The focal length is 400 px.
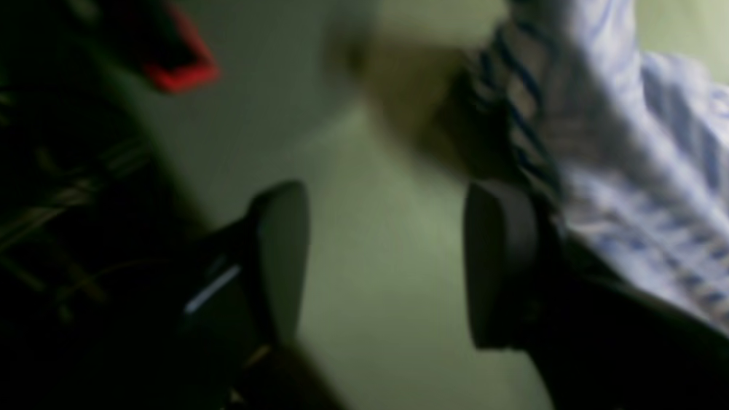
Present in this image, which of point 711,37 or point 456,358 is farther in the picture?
point 711,37

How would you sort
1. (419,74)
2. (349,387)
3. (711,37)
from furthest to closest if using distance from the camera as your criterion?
1. (711,37)
2. (419,74)
3. (349,387)

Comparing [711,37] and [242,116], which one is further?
[711,37]

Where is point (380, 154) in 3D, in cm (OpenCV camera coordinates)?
(1.0, -3.0, 24.5)

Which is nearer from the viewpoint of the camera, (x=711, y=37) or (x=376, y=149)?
(x=376, y=149)

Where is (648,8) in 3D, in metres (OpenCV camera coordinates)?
(0.262, -0.181, 0.357)

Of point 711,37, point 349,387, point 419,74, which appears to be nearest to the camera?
point 349,387

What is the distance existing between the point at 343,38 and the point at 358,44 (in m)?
0.010

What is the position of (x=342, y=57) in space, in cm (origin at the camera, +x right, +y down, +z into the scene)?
(-1.3, -9.3, 25.8)

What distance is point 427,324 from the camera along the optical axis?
0.727 feet

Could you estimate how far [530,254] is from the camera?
79mm

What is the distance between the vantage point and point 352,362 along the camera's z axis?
0.206 meters

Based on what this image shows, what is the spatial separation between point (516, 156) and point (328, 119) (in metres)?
0.127

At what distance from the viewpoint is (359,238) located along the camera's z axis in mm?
226

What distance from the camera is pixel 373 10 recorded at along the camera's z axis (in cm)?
27.4

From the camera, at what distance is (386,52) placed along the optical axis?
268 millimetres

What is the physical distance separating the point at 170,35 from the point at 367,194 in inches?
5.05

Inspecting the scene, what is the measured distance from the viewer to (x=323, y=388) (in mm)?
199

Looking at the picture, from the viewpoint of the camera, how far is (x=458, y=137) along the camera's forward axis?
26.4 cm

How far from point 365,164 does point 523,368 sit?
15.7 centimetres

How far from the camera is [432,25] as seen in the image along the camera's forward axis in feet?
0.931

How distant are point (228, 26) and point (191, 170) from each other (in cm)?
9.1

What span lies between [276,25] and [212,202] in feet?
0.384
